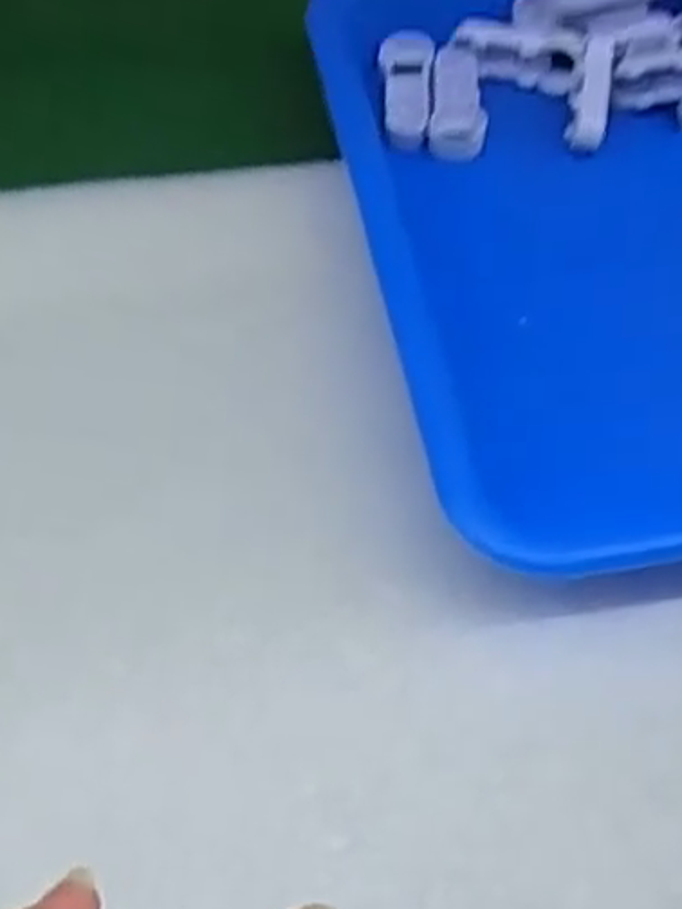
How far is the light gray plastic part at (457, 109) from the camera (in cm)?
43.2
